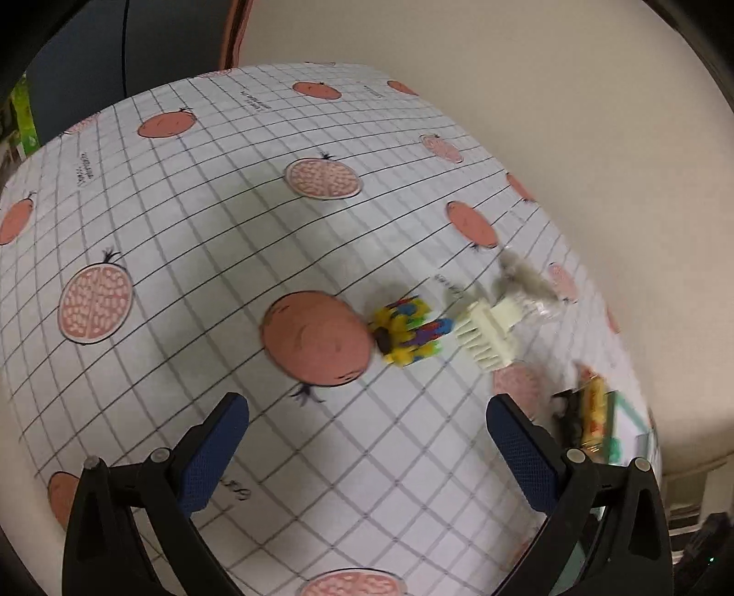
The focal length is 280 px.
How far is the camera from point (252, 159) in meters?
0.211

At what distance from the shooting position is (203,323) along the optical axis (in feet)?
0.490

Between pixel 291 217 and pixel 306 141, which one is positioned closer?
pixel 291 217

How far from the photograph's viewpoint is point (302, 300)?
0.178 m

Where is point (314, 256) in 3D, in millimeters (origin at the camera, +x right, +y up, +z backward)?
(-36, 41, -194)

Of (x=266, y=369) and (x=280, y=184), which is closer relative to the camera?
(x=266, y=369)

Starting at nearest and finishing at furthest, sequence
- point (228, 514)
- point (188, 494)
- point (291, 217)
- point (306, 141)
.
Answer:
point (188, 494) < point (228, 514) < point (291, 217) < point (306, 141)

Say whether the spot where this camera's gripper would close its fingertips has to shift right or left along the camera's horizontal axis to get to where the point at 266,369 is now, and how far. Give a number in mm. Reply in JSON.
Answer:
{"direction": "left", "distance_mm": 57}

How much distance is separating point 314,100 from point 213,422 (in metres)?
0.383

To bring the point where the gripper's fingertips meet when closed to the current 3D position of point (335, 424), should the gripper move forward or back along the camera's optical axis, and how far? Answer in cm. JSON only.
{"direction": "forward", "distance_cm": 2.6}

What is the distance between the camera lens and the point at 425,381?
188 mm

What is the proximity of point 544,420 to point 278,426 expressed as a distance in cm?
23.6

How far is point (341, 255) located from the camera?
20.3cm

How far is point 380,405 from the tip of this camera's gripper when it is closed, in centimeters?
4.6

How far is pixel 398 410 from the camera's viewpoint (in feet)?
0.569

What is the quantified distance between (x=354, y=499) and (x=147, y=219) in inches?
9.44

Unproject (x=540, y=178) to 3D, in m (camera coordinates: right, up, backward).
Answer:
(0.301, 0.237, -0.376)

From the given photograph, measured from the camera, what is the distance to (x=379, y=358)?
7.18 inches

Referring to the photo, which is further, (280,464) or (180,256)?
(180,256)

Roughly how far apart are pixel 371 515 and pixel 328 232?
19.9 centimetres

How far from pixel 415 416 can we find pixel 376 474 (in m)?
0.046

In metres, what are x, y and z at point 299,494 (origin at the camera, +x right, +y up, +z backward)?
(-0.037, -0.101, -0.132)

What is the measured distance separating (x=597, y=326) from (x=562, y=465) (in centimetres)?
41.3

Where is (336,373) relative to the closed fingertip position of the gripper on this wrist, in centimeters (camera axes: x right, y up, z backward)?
(-1.7, -0.1, -3.8)

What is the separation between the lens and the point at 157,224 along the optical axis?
0.518 feet

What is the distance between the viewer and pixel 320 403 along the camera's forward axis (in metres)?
0.158

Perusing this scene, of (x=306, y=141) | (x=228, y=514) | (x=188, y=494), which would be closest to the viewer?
(x=188, y=494)
